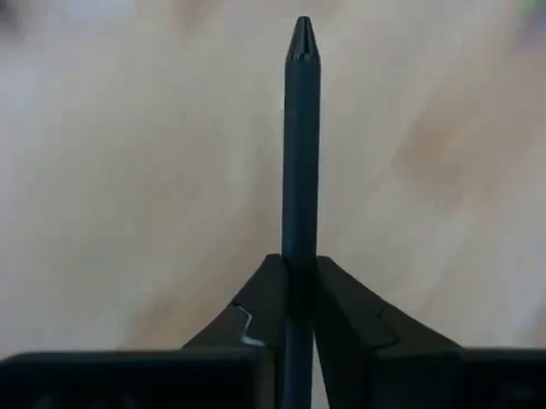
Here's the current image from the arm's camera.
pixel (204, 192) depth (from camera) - 13 cm.
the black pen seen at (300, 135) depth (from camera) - 10 cm.
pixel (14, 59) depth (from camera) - 12 cm.
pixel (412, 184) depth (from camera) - 15 cm.
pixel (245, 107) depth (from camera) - 14 cm.
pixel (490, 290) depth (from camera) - 16 cm.
